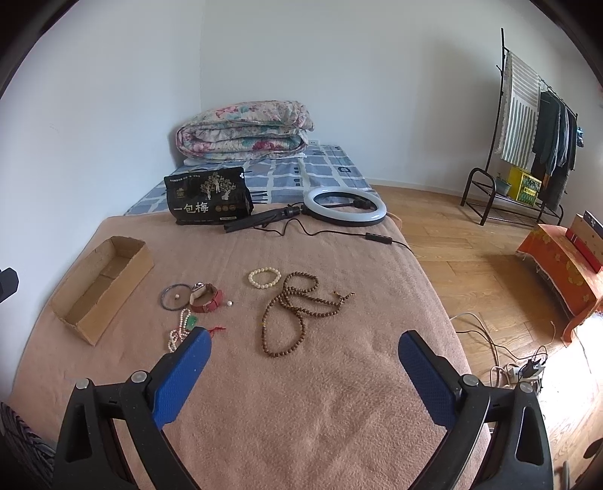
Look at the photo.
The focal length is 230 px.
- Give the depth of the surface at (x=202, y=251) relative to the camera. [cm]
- ~50.9 cm.
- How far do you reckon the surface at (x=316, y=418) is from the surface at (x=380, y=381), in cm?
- ~10.5 cm.
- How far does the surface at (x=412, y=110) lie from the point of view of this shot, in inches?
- ~52.9 in.
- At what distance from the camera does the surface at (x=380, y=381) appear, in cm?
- ~28.3 cm.
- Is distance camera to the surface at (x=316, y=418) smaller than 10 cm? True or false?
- False.
